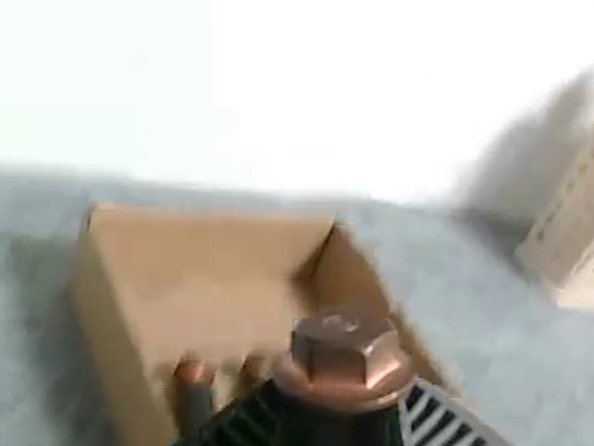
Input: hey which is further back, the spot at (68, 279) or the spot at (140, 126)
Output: spot at (140, 126)
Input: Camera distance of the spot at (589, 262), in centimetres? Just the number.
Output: 56.2
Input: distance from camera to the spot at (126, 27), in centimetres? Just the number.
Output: 44.2
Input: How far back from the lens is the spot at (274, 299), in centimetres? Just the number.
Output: 45.6
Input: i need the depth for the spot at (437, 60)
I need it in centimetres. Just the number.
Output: 53.3
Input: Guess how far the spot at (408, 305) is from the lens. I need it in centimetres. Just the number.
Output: 50.8
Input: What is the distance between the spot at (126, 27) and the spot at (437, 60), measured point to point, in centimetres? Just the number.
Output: 21.5
